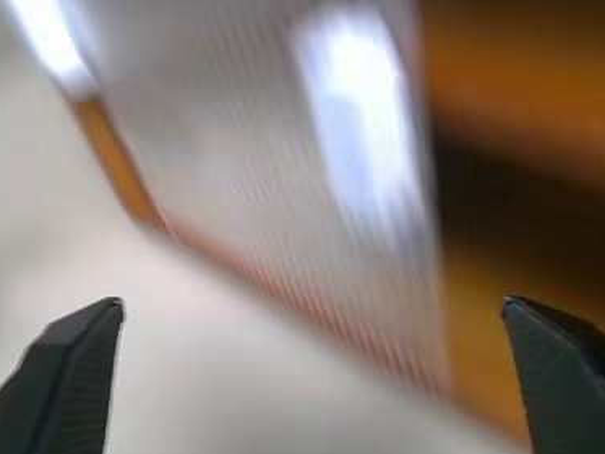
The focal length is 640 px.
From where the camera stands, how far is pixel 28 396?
0.247ft

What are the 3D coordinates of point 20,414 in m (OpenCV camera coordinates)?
(-0.034, 0.022, 0.073)

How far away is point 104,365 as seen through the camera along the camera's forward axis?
0.318 ft

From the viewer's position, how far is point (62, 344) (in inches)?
3.35

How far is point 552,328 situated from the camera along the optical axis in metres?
0.095

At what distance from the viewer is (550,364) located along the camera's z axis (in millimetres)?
94

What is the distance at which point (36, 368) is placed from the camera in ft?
0.264

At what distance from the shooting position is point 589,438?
81 mm

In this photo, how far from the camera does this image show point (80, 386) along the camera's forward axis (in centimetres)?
8.3

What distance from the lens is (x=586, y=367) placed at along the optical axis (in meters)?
0.084
